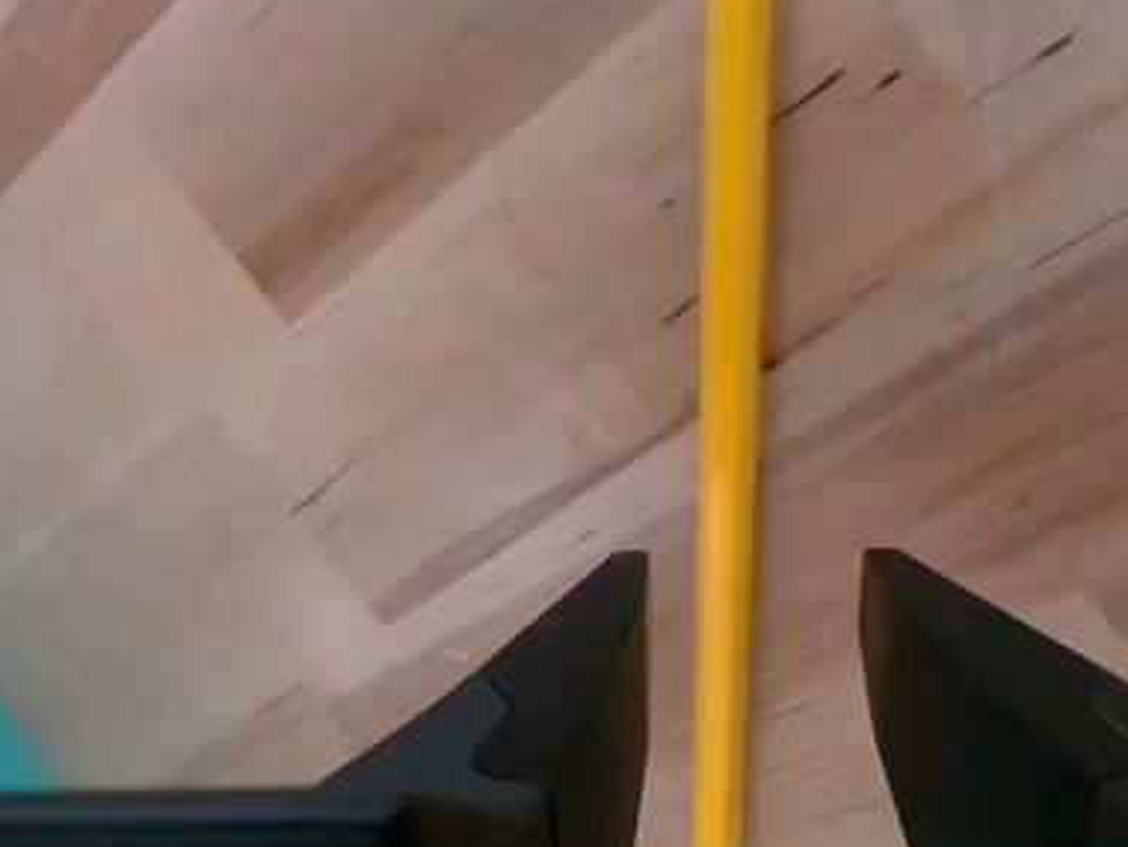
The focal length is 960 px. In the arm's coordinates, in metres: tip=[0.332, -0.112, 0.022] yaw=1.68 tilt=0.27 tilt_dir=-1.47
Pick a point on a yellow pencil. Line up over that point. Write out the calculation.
Yellow pencil: at (735, 336)
Where the gripper would land: (809, 483)
Error right in the picture ≈ -0.011 m
Error up in the picture ≈ 0.022 m
Picture right, in the arm's axes = (cos(yaw), sin(yaw)) = (cos(1.68), sin(1.68)) = (-0.109, 0.994)
Picture up, in the arm's axes = (-sin(yaw), cos(yaw)) = (-0.994, -0.109)
Move = error right * picture right + error up * picture up = -0.011 * (-0.109, 0.994) + 0.022 * (-0.994, -0.109) = (-0.021, -0.013) m
Target = tip + move = (0.332, -0.112) + (-0.021, -0.013) = (0.311, -0.125) m
Distance to move = sqrt((-0.021)^2 + (-0.013)^2) = 0.025 m
Lined up before the move (within 0.02 m)? 0.025 >= 0.02, so no
